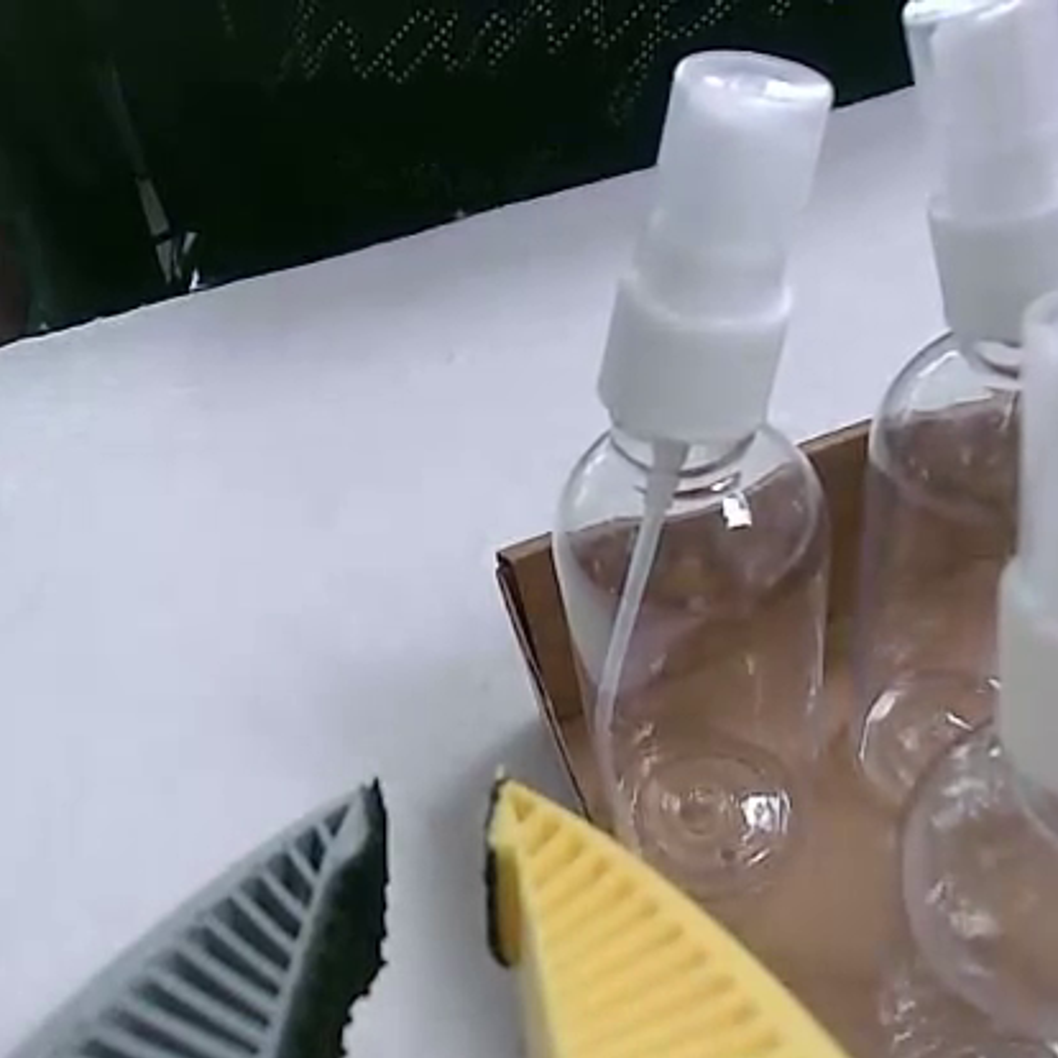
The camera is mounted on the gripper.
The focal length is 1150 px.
Question: If a printer prints this photo starting from its bottom edge, which of the bottle at column 688, row 517 or the translucent cap at column 701, row 313 gets printed first?
Answer: the bottle

Question: On a centred gripper, which side is a bumper pad against the bottle at column 688, row 517 least needed, left or right?
Answer: left

Question: Sharing only one half of the picture, left or right, which half would mostly show the translucent cap at column 701, row 313?
Answer: right

